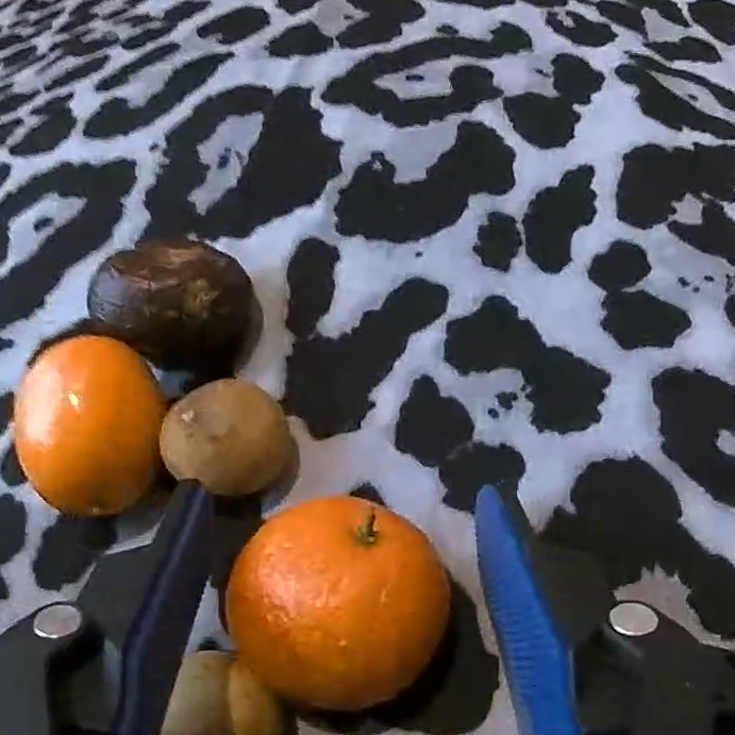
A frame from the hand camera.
**If a laser dot intended for the smaller smooth orange near (89, 426) fell on the dull brown round fruit near (228, 436), would the dot be off to the right or left of where it should be?**
Right.

**Sweeping the smaller smooth orange near (89, 426) away from the yellowish-brown lumpy fruit near (220, 721) means moving it which way in the image, left or right?**
Left.

**Suppose two copies of the yellowish-brown lumpy fruit near (220, 721) slid sideways at the same speed in opposite directions. Which way, right or left, is the one that exits the photo first going?**
Left.

**If this picture were rotated 90 degrees counterclockwise, which of the yellowish-brown lumpy fruit near (220, 721) or the dull brown round fruit near (228, 436) would be further left?**
The dull brown round fruit.

